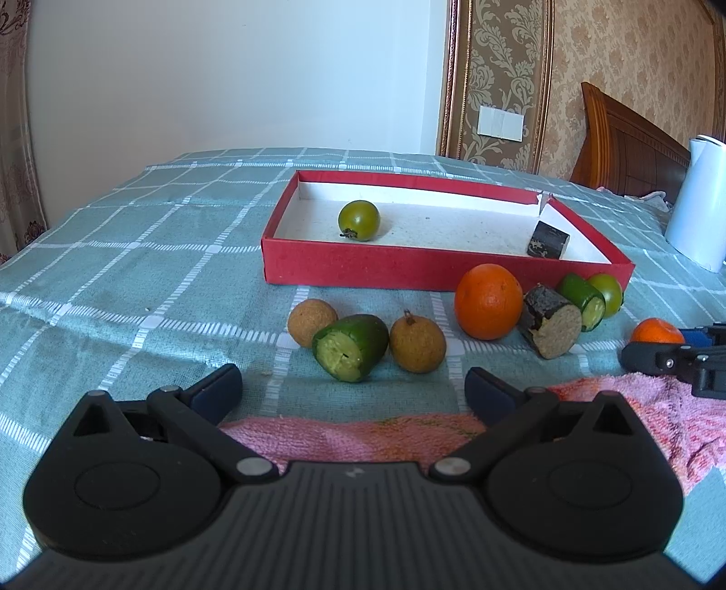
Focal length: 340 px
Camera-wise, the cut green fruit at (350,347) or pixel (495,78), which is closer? cut green fruit at (350,347)
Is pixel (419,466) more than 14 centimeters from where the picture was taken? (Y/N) N
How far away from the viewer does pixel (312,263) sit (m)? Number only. 0.213
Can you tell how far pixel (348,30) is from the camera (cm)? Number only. 70.4
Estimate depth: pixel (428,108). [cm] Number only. 84.7
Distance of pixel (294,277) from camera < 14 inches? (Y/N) Y
